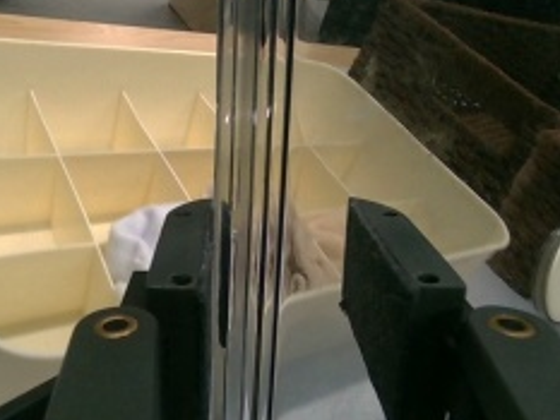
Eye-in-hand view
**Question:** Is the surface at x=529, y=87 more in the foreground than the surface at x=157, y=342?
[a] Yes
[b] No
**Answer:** b

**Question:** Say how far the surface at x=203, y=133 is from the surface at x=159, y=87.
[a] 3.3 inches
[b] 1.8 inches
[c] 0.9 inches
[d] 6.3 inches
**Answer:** b

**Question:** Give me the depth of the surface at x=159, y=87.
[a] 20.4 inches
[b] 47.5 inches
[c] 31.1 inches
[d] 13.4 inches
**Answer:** d

